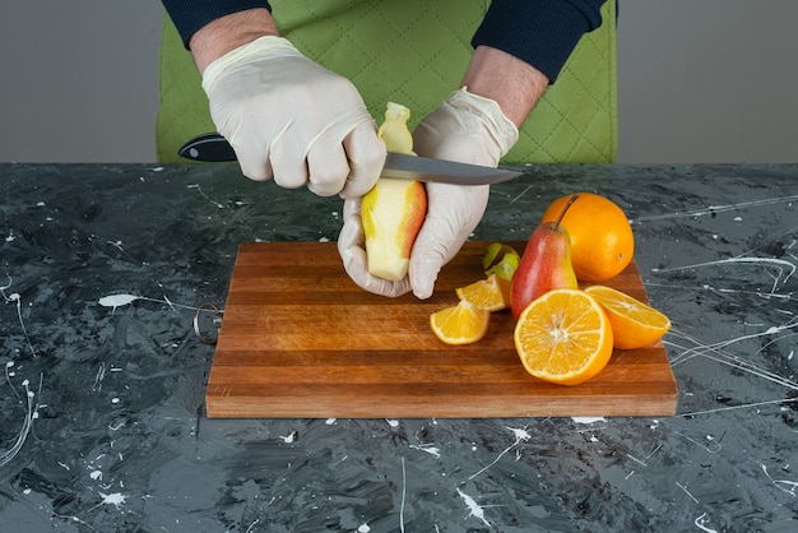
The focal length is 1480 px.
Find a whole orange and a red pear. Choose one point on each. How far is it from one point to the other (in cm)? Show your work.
Whole orange: at (595, 235), depth ≈ 127.1 cm
Red pear: at (543, 264), depth ≈ 121.3 cm
Difference in the image plane ≈ 5.7 cm
Depth difference = 127.1 − 121.3 = 5.8 cm
Total distance = √(difference in the image plane² + depth difference²) = √(5.7² + 5.8²) = 8.1 cm
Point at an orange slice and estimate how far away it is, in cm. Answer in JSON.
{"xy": [564, 337], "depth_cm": 116.9}
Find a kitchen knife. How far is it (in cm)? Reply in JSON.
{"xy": [391, 163], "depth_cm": 123.6}
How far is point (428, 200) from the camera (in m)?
1.283
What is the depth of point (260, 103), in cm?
119.9
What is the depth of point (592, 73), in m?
1.601
